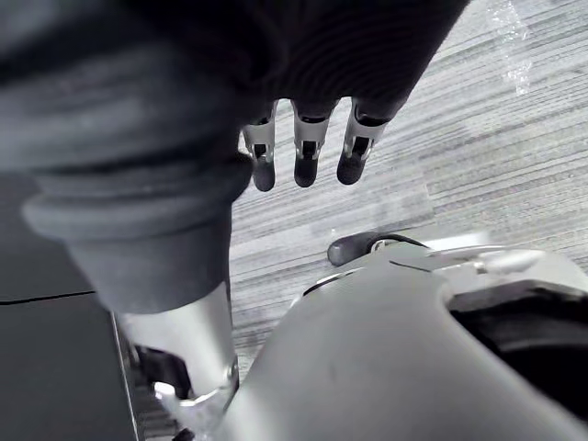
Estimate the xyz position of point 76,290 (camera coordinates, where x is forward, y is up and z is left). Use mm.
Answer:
(433, -94, 326)

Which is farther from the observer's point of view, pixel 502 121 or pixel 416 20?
pixel 502 121

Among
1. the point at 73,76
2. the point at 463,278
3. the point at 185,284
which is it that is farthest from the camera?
the point at 463,278

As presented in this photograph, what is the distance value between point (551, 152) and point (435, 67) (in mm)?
256

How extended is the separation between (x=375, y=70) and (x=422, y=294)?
0.075 meters

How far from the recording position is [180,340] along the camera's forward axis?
0.071 meters

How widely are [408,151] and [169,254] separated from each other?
580 mm

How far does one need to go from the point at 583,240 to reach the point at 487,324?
1.754 feet

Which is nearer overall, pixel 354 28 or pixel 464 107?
pixel 354 28

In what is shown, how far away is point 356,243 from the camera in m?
0.551

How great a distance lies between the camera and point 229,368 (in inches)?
3.38

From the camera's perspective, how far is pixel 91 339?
0.434 meters

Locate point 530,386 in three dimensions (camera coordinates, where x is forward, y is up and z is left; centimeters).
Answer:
(8.7, -5.0, -7.8)

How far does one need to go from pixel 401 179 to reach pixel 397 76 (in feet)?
1.711

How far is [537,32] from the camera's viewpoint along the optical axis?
0.479m

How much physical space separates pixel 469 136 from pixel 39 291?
29.26 inches

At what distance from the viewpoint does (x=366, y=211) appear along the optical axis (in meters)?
0.571

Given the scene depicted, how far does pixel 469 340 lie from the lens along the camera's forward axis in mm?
69

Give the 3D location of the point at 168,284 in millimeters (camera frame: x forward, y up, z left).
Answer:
(62, -12, 26)

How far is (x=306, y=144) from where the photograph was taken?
15.6cm

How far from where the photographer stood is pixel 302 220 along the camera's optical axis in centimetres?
61.9

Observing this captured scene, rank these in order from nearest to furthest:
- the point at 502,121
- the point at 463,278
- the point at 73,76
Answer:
the point at 73,76, the point at 463,278, the point at 502,121

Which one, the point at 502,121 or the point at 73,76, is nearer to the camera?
the point at 73,76
